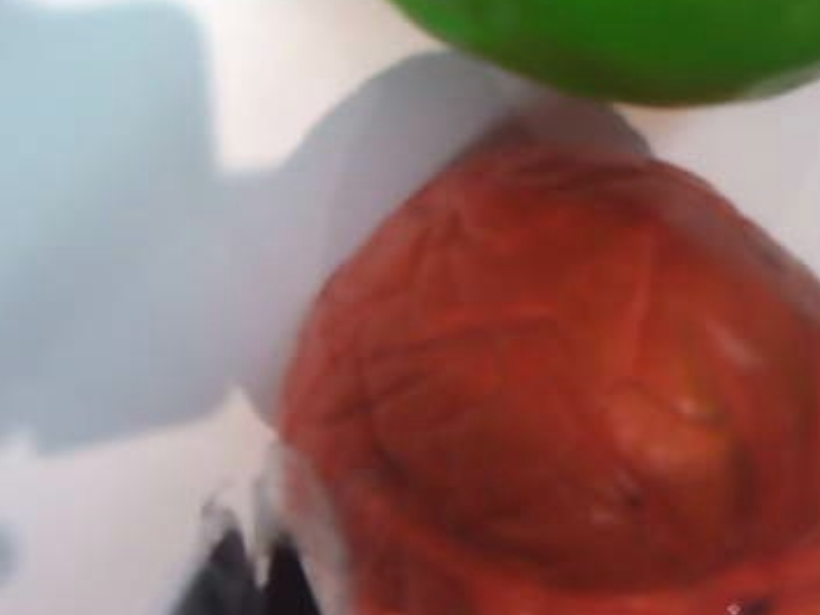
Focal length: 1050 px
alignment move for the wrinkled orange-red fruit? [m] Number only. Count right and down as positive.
(0.033, -0.004)
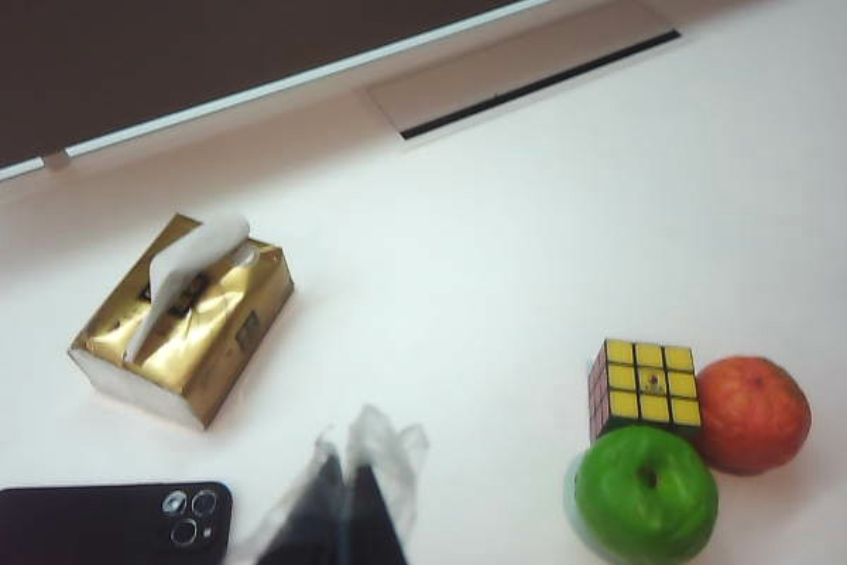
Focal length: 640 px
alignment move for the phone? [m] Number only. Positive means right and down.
(-0.189, 0.287)
